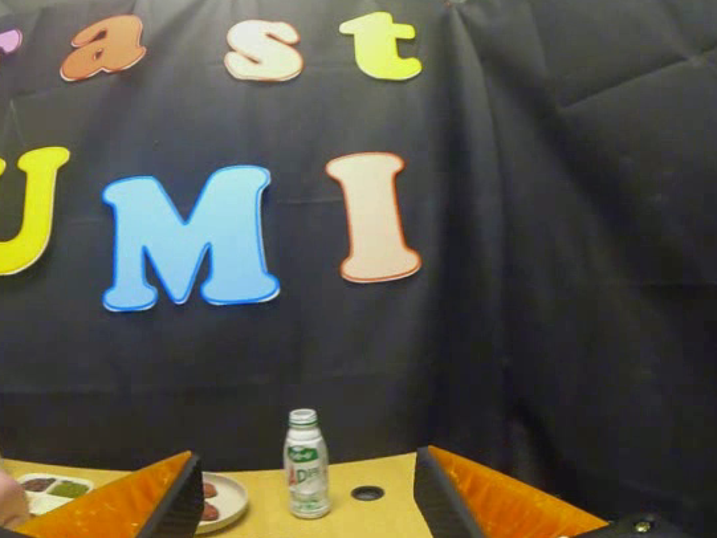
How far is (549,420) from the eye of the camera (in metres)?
0.722

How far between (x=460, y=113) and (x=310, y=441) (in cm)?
82.6

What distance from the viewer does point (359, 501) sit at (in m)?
0.557

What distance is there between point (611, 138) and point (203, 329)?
833 mm

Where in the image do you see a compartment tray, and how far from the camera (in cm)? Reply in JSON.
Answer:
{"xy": [56, 485], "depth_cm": 50.9}

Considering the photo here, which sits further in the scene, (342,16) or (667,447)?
(342,16)

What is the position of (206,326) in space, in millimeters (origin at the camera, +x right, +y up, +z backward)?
(-283, -123, -768)

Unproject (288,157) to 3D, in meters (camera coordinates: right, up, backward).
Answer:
(-0.139, 0.264, -0.853)

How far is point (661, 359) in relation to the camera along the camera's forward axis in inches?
20.23

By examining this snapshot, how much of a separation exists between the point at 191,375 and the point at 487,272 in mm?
623

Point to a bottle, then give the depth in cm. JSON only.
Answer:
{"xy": [306, 464], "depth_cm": 51.9}

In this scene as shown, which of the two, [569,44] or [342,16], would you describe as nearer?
[569,44]

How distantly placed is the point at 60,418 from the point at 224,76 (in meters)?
0.901

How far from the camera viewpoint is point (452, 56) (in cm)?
95.1

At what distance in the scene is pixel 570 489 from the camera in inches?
24.68

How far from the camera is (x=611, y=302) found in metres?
0.626

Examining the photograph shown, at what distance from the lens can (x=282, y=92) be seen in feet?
2.855

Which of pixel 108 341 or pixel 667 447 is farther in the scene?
pixel 108 341

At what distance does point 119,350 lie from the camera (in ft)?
2.355
